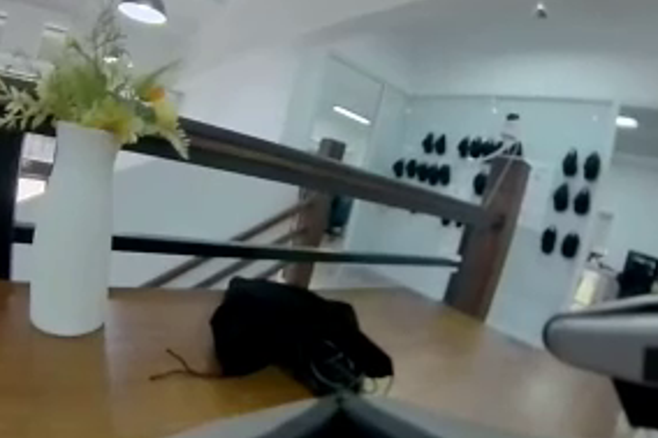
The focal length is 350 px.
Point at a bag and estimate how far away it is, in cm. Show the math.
Pixel: (290, 332)
Opposite edges: (211, 320), (390, 357)
Size in the image = √((390 - 211)² + (357 - 320)²) = 183 px
Real size ≈ 24.1 cm
Distance = focal length × real size / size in the image = 350 × 24.1 / 183 = 46.1 cm
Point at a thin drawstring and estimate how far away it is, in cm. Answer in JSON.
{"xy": [184, 367], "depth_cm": 40.1}
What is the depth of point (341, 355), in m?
0.435
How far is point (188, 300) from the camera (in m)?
0.585
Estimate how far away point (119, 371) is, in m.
0.354
